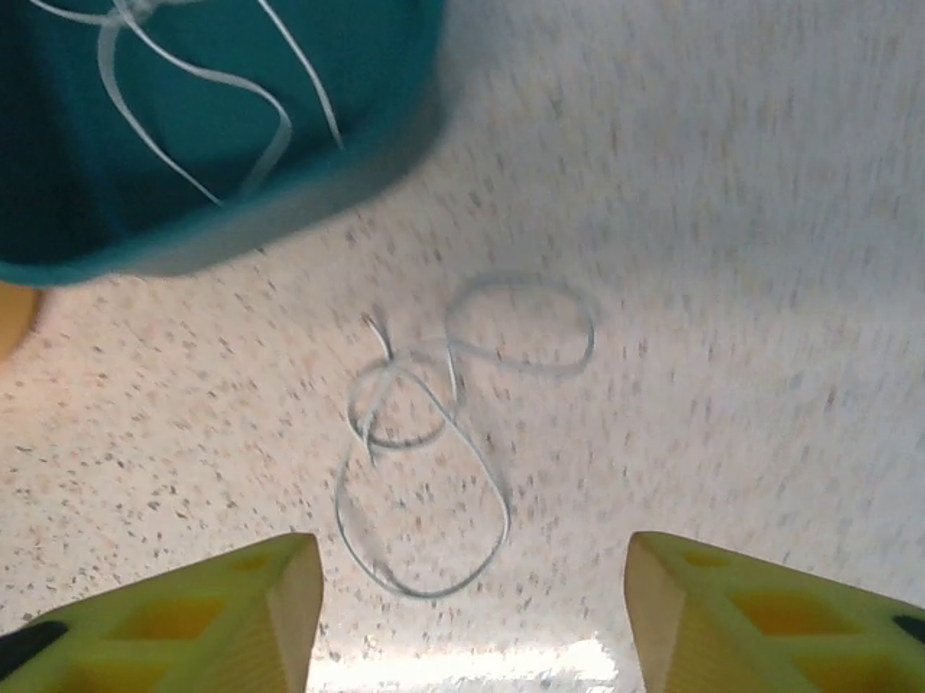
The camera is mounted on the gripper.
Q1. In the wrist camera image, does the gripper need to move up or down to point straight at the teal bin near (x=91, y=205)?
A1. Up, in the image.

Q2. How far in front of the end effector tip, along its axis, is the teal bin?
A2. Approximately 5.8 in.

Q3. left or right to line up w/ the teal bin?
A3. Left.

